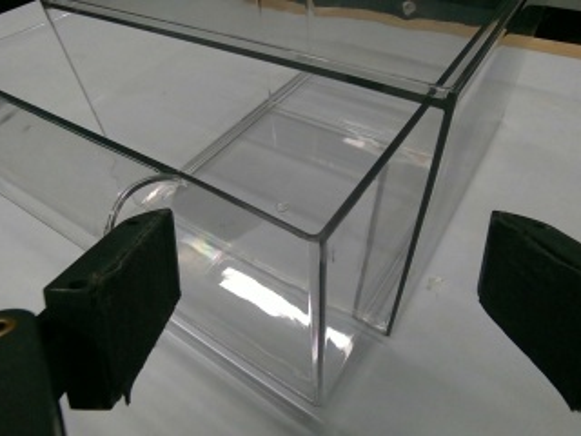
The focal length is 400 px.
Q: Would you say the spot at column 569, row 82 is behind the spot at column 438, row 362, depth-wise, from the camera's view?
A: yes
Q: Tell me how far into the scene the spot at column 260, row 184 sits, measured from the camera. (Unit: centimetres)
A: Its depth is about 23.2cm.
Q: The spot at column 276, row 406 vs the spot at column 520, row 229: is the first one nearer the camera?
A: no
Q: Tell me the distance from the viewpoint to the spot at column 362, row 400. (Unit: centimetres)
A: Looks like 15.0cm.
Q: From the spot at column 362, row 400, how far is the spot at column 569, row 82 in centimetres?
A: It's about 29.1cm.
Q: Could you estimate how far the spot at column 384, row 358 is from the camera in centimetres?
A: Looks like 16.0cm.
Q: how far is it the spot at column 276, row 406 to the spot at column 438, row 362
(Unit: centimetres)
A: About 6.7cm.
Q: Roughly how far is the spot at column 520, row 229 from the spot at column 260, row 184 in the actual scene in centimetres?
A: About 16.6cm, straight-line.
